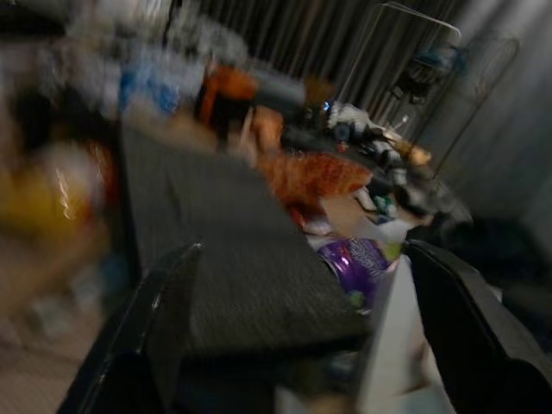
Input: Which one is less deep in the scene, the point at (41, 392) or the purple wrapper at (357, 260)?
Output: The point at (41, 392)
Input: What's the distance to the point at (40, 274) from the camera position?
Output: Approx. 20.2 cm
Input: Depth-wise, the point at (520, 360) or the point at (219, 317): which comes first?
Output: The point at (520, 360)
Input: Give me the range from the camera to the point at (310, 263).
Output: Approx. 24.5 cm
